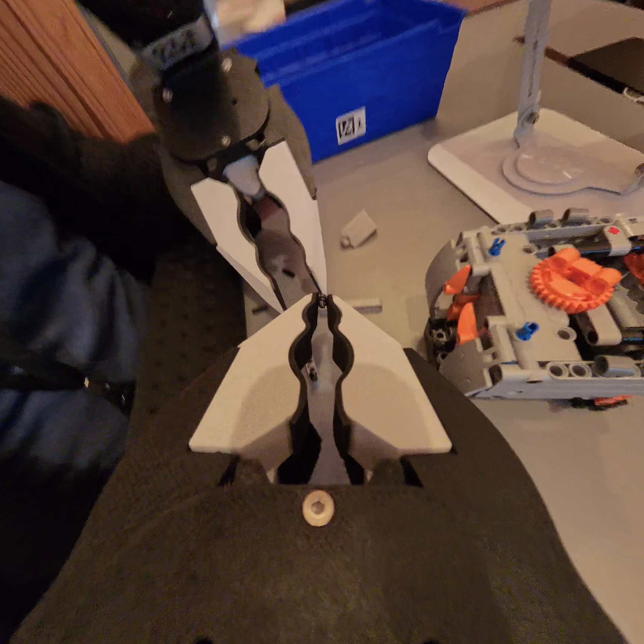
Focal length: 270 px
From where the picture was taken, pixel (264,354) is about 3.6 in away.
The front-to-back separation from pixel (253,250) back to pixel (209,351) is 2.1 in.
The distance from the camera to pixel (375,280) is 10.4 in.
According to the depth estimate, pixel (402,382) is 3.2 in from the camera.
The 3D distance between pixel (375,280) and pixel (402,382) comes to 7.7 in.
